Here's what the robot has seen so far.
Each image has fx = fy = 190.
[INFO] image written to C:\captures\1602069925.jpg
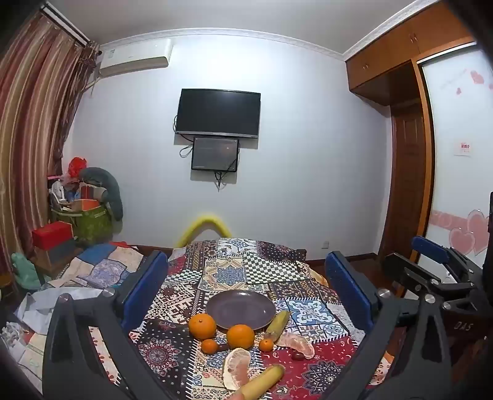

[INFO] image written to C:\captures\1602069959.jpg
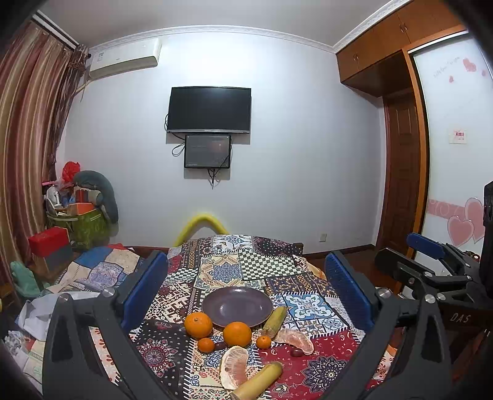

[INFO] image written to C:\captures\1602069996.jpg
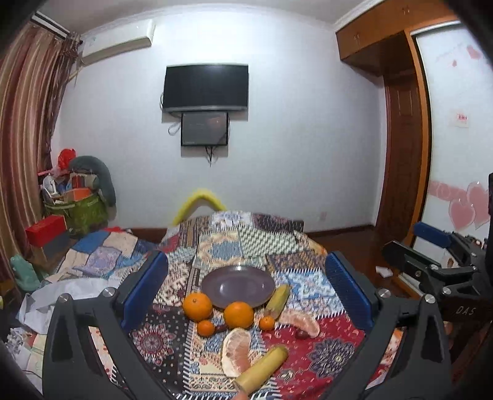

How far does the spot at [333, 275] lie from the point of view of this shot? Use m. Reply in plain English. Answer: The distance between the camera and the spot at [333, 275] comes out to 0.10 m.
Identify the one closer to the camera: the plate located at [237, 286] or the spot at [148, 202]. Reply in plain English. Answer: The plate located at [237, 286] and the spot at [148, 202] differ in depth, and the closer of them is the plate located at [237, 286].
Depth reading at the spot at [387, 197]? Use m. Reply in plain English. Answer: Seen from the camera, the spot at [387, 197] lies at a depth of 1.86 m.
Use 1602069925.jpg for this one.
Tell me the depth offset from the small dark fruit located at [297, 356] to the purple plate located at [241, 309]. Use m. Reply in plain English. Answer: Behind the small dark fruit located at [297, 356], at a greater camera distance, sits the purple plate located at [241, 309], by 0.19 m.
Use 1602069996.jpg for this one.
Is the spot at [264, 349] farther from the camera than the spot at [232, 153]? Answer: no
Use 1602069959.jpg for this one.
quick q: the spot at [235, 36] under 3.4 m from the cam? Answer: yes
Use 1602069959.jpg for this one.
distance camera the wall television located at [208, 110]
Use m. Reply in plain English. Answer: The depth at the wall television located at [208, 110] is 1.49 m.
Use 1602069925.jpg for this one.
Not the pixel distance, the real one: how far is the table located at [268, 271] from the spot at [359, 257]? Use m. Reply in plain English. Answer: The direct distance between the table located at [268, 271] and the spot at [359, 257] works out to 1.93 m.
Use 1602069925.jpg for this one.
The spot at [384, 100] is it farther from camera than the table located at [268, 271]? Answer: yes
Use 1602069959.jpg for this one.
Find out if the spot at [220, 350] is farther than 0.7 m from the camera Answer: no
